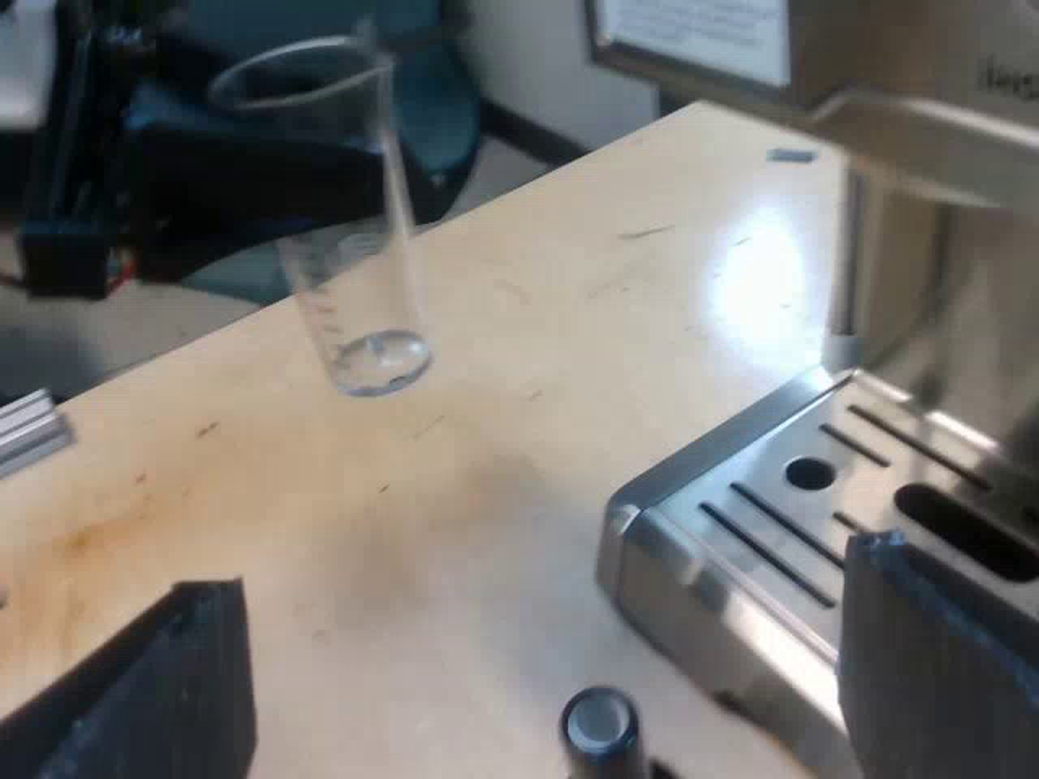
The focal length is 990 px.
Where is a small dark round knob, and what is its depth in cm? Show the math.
Location: (601, 723)
Opposite edges: (560, 731), (640, 731)
Size in the image = 640 - 560 = 80 px
True size ≈ 2.4 cm
Distance = focal length * true size / size in the image = 990 * 2.4 / 80 = 29.7 cm
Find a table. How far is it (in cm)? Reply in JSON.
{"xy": [536, 292], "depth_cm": 62.1}
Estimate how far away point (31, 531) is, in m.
0.529
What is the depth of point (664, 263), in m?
0.619
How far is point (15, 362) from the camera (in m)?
2.199
